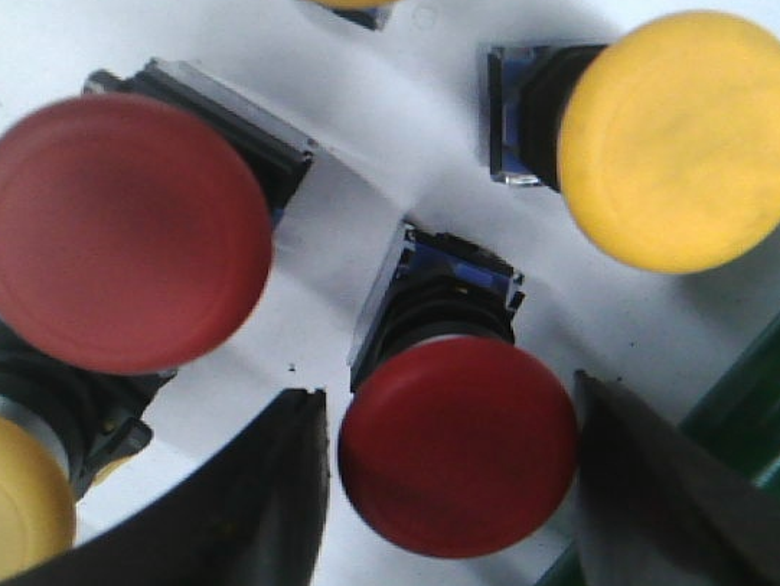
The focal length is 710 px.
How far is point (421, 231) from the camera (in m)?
0.172
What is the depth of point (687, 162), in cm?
10.3
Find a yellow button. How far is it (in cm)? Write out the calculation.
Location: (689, 129)
Edges: (686, 13), (686, 272)
Size in pixels = 272 - 13 = 259 px
Actual size ≈ 3.8 cm
Distance = focal length × actual size / size in pixels = 710 × 3.8 / 259 = 10.4 cm
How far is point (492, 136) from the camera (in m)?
0.158
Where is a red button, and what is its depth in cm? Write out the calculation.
Location: (459, 439)
Edges: (339, 448), (575, 448)
Size in pixels = 575 - 339 = 236 px
Actual size ≈ 3.8 cm
Distance = focal length × actual size / size in pixels = 710 × 3.8 / 236 = 11.4 cm
